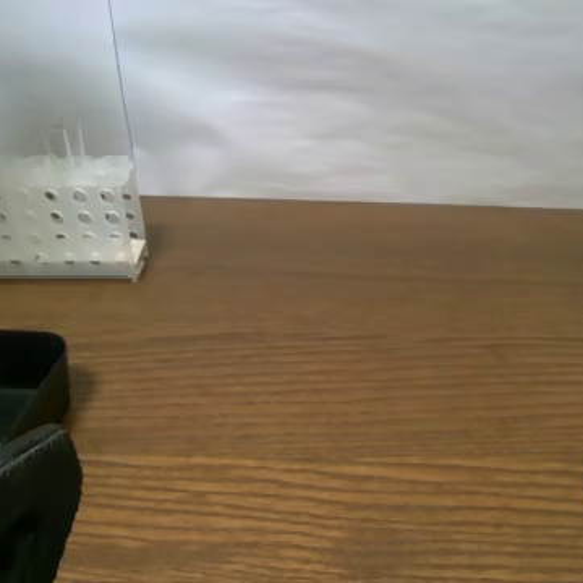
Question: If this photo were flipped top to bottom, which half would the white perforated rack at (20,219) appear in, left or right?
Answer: left

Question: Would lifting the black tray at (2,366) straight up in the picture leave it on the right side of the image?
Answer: no

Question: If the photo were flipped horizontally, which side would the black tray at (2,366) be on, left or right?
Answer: right

